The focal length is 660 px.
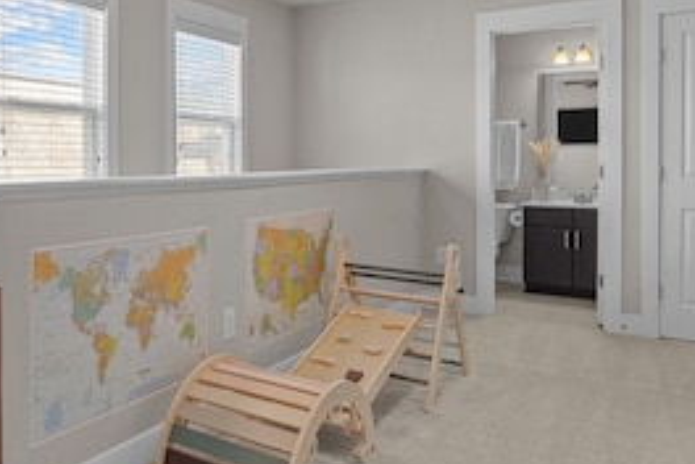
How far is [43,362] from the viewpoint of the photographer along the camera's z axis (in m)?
2.02

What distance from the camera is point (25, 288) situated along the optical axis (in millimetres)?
1923

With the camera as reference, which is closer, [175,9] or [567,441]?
[567,441]

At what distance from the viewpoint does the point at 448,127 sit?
5.28m

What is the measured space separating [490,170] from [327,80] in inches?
59.7

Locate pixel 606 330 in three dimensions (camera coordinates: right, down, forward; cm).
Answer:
(162, 61, 493)

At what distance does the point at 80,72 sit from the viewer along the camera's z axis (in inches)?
137

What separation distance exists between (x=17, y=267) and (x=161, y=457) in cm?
88

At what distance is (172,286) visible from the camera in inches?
100

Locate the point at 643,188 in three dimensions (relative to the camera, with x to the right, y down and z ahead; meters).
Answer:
(1.82, -0.32, 4.75)

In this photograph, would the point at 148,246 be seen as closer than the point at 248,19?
Yes

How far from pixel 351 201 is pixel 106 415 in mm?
2190

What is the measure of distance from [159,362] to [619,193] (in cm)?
345

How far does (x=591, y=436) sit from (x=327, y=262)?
1.47 m

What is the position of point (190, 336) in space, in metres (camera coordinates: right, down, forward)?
(-0.67, 0.42, 2.69)

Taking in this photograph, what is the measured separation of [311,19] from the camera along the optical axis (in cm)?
560

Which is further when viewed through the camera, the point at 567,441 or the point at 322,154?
the point at 322,154

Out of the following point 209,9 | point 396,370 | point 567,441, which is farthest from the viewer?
point 209,9

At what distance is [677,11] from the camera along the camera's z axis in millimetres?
4564

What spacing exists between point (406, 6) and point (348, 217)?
2.12 meters

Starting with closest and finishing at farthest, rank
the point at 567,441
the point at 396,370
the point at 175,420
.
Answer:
the point at 175,420, the point at 567,441, the point at 396,370

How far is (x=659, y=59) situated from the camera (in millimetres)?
4632

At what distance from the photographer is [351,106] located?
5.57 m
